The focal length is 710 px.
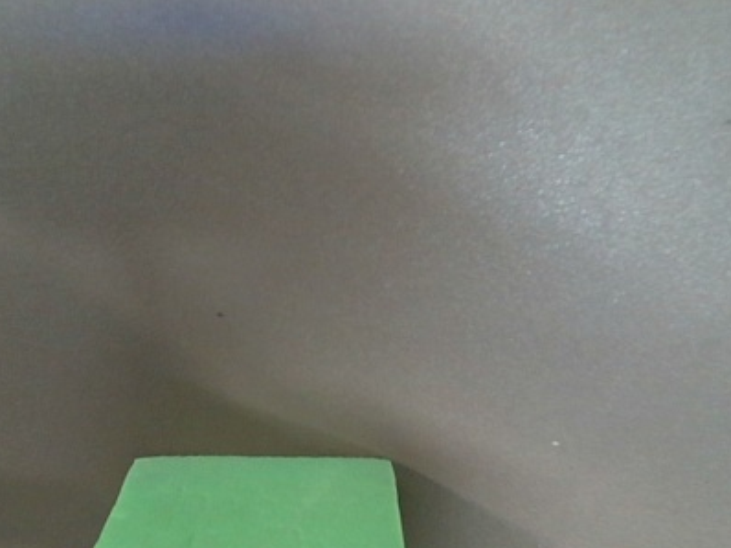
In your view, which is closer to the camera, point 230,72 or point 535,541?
point 230,72

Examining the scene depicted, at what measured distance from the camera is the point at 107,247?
15.0 centimetres

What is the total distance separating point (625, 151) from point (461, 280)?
0.040 meters

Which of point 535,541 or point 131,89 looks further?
point 535,541

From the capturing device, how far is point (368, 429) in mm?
159

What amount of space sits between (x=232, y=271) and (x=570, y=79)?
0.077 metres

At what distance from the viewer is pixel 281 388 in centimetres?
15.6

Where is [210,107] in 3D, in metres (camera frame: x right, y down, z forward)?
(-0.031, -0.033, 0.145)

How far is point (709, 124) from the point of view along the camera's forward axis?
146 mm

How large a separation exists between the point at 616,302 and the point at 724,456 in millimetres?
44

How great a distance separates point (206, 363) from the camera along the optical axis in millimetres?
155

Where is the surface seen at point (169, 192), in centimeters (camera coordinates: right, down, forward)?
(-4.1, -1.7, 14.8)

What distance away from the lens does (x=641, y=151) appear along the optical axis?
14.7 cm

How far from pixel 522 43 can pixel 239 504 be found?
0.348 ft

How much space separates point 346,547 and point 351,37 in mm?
97

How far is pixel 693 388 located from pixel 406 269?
0.221 ft

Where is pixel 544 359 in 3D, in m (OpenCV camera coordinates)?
(0.038, 0.019, 0.155)

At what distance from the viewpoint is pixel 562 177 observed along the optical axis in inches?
5.82

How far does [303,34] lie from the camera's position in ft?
0.466

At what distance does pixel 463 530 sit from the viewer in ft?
0.537
